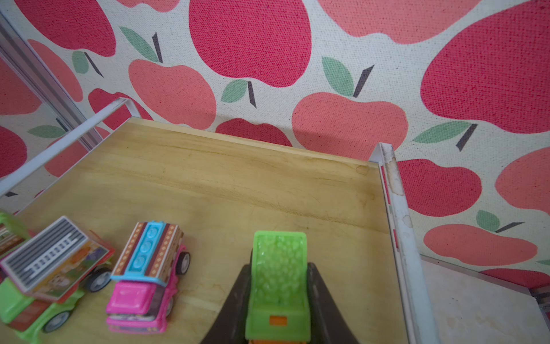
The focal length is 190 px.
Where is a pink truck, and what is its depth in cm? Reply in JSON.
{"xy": [153, 259], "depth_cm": 10.5}
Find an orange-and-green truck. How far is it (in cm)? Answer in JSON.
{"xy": [54, 267], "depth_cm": 9.8}
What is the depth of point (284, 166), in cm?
19.5
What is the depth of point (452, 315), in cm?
40.2
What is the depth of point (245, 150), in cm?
20.8
